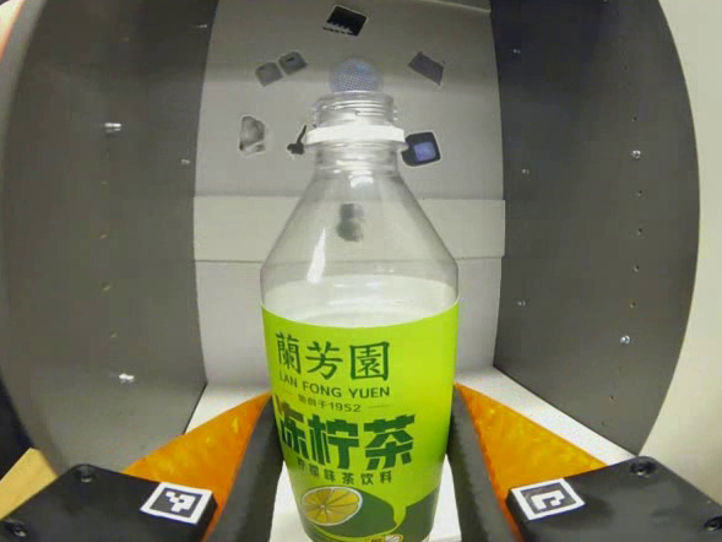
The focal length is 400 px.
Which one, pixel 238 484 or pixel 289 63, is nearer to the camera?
pixel 238 484

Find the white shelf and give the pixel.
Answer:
[548,418]

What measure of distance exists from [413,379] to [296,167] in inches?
14.00

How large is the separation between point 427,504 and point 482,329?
366 mm

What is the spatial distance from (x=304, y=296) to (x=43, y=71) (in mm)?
157

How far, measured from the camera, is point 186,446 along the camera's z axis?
10.3 cm

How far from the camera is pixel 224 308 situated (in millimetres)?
414

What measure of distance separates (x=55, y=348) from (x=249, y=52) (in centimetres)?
40.7

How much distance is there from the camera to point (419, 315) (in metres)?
0.098

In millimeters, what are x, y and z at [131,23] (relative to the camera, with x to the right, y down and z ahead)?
(-150, -171, 170)

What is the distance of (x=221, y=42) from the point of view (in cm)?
36.5

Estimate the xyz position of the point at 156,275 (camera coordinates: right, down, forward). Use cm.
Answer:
(-16.2, 0.9, 28.3)

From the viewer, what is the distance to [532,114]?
36.5 cm

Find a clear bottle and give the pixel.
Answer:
[361,357]

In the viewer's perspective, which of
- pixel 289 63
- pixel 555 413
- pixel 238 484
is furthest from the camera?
pixel 289 63

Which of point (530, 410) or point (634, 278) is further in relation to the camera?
point (530, 410)

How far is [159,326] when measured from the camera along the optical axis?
288 millimetres

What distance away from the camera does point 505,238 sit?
1.462 feet

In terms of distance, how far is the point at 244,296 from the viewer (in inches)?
16.35
